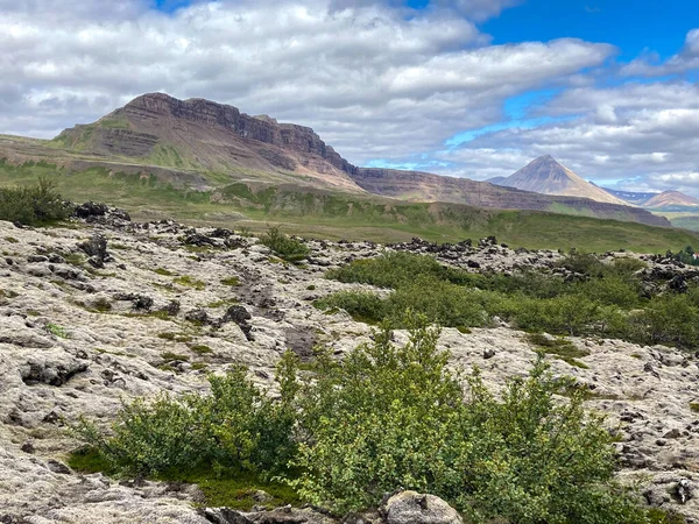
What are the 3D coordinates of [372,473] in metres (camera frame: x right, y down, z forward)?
(0.56, 5.23, 11.94)

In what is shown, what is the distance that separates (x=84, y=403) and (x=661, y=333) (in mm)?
61960

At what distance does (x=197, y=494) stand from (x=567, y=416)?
11368 mm

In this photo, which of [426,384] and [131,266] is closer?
[426,384]

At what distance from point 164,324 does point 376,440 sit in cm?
2876

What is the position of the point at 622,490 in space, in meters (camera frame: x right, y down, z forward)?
(8.10, 6.79, 14.30)

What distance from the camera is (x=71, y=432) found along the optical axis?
670 inches

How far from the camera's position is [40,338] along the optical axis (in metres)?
24.0

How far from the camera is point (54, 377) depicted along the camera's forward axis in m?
21.1

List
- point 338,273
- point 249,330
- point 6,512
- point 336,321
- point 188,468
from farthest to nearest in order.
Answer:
1. point 338,273
2. point 336,321
3. point 249,330
4. point 188,468
5. point 6,512

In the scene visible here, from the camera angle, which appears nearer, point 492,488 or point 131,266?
point 492,488

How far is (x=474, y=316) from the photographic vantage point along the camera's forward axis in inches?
2192

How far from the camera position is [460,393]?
18766 mm

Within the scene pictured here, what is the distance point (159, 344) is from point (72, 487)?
65.1 feet

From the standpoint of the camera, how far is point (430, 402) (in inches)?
617

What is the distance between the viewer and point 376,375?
749 inches

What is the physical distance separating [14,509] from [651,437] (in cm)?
2569

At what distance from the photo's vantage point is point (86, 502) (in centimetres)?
1273

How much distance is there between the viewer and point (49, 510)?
11.5m

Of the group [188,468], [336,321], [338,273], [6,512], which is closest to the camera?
[6,512]

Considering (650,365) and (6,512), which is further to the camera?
(650,365)

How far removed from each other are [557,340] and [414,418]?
43.2 metres

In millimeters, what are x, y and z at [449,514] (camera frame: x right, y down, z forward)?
(2233, 5654, 10812)
